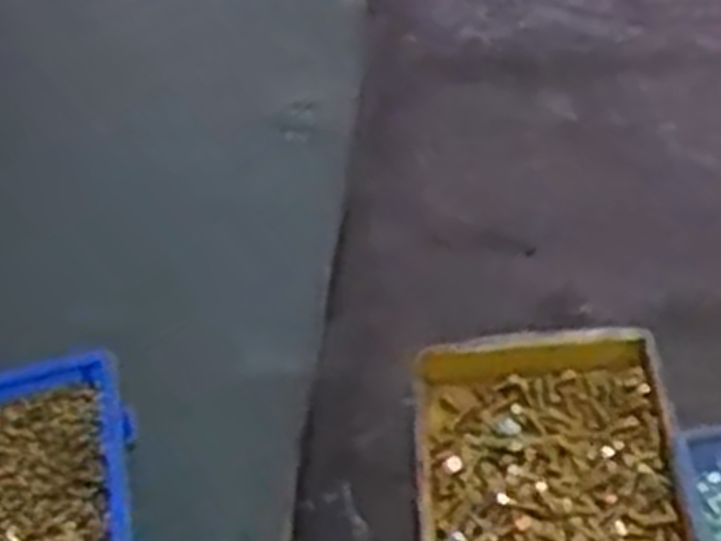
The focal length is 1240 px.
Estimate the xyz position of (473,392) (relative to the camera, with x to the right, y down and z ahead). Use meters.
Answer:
(0.066, 0.071, 0.718)

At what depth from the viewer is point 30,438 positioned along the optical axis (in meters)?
0.708

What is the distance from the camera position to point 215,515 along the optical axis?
72.8cm

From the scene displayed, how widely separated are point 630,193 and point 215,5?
38.8 cm

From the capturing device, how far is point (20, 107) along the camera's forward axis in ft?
3.162

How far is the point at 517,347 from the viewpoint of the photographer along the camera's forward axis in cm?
71.4

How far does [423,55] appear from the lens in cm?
96.8

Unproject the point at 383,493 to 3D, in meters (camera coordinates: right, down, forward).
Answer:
(0.013, 0.124, 0.693)

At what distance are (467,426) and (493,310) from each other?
0.111m

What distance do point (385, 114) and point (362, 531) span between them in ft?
1.174

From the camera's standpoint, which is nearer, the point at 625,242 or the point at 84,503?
the point at 84,503

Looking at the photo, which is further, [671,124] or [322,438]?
[671,124]

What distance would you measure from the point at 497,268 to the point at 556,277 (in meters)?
0.040

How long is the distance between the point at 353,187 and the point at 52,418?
0.891ft

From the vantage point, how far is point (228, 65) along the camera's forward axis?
957 millimetres

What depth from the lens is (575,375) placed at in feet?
2.341

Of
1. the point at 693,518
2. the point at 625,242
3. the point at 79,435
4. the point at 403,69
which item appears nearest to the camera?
the point at 693,518

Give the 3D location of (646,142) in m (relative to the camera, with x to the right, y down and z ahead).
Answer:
(0.203, -0.092, 0.869)

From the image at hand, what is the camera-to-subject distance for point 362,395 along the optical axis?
74.5cm

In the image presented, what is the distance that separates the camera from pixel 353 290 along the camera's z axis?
2.622 feet

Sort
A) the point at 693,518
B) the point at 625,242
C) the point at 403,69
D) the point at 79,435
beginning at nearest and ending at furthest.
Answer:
1. the point at 693,518
2. the point at 79,435
3. the point at 625,242
4. the point at 403,69

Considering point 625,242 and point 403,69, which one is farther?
point 403,69

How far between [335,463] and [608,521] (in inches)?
6.34
